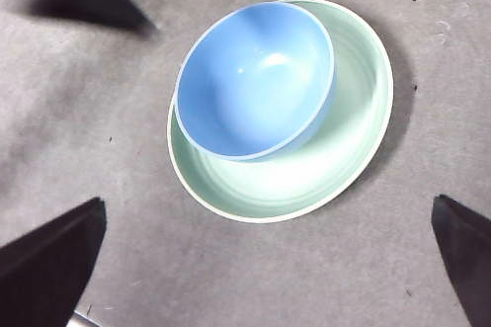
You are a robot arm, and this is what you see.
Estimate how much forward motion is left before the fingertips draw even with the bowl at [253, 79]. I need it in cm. 28.4 cm.
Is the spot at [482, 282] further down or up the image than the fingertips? Down.
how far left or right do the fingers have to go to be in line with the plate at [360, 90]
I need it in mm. Right: 75 mm.
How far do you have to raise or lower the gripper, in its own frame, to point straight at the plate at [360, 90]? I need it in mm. Down: 50 mm.
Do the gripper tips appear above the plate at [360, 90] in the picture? No.
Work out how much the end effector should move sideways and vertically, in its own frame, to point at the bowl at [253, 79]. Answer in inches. Left: 0.6 in, then down: 2.2 in.
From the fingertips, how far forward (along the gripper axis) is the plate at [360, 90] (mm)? 241 mm.
